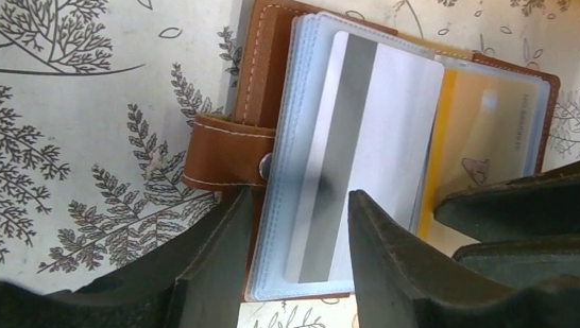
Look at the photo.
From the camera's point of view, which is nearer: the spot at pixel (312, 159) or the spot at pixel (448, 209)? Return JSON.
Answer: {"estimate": "spot at pixel (312, 159)"}
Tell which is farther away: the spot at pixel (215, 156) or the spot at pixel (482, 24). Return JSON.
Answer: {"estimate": "spot at pixel (482, 24)"}
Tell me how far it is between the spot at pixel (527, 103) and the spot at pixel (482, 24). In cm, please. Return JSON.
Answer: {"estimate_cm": 4.1}
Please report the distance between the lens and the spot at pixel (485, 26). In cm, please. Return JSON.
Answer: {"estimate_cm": 19.3}
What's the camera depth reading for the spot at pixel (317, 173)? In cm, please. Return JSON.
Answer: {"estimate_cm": 15.2}
